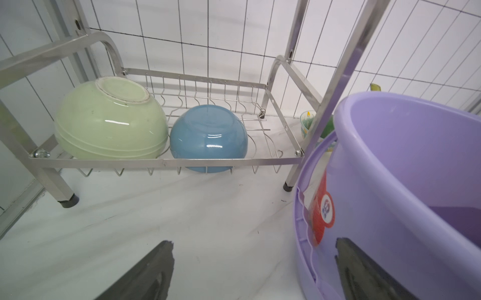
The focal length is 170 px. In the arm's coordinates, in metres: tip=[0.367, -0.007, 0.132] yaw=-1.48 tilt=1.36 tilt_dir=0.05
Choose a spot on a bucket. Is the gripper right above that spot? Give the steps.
Bucket: pixel (403, 160)
Where the gripper would land: below the picture
Offset right in the picture: about 0.173 m
Offset up in the picture: about 0.096 m
Picture right, in the arm's axes = (cos(yaw), sin(yaw)) = (cos(-1.48), sin(-1.48)) = (0.091, -0.996)
Picture up, in the arm's axes = (-sin(yaw), cos(yaw)) = (0.996, 0.091)
Move = offset right * picture right + offset up * picture up = 0.173 * (0.091, -0.996) + 0.096 * (0.996, 0.091) = (0.111, -0.164) m
Goal = tip + move = (0.367, -0.007) + (0.111, -0.164) = (0.478, -0.171) m
Length of the move = sqrt(0.111^2 + (-0.164)^2) = 0.198 m
Lined up (within 0.02 m)? 0.198 >= 0.02, so no
